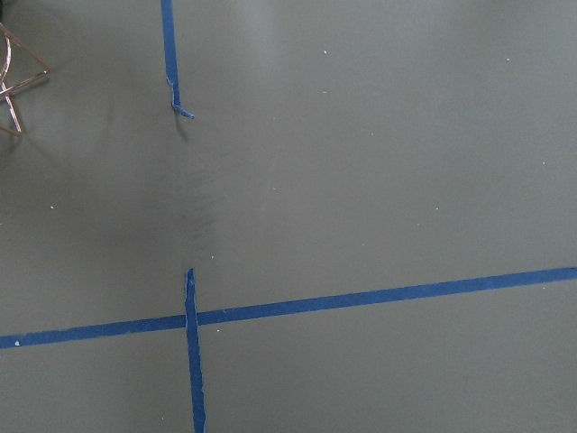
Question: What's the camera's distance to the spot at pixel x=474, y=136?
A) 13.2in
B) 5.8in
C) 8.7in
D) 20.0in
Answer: A

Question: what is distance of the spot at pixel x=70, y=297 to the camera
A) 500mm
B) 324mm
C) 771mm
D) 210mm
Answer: B

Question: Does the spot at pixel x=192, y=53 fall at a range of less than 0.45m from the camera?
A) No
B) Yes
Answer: B

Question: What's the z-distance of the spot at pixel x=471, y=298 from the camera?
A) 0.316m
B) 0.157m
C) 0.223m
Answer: A

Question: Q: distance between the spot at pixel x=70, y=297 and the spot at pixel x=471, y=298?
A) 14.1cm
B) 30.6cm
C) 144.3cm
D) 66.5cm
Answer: B

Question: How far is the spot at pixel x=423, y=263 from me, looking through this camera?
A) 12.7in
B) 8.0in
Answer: A

